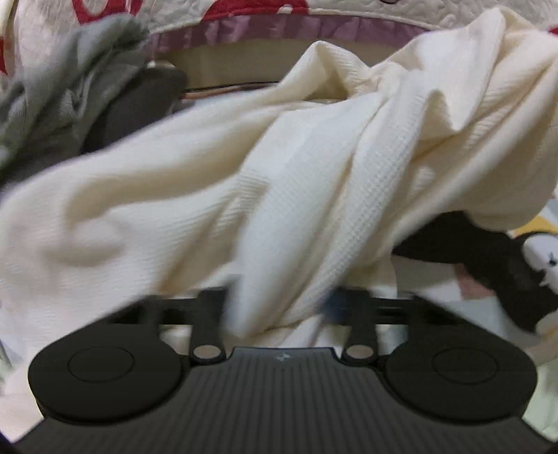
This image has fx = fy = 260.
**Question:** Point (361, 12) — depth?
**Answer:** 309 mm

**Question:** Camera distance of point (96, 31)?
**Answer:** 175 mm

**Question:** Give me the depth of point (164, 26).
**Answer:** 331 mm

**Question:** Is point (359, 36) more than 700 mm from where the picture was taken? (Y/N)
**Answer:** N

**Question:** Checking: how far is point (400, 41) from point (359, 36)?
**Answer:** 73 mm

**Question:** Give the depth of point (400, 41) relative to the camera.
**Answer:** 335 mm

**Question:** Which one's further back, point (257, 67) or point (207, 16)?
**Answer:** point (257, 67)

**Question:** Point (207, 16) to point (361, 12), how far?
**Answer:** 251 mm

